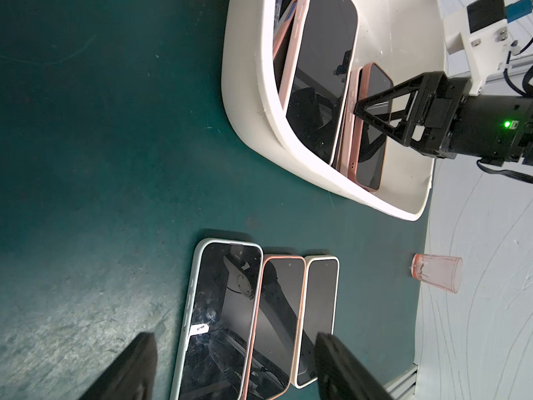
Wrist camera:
The distance from the fingertips to the pink-cased phone at (268, 258) is 16 centimeters.
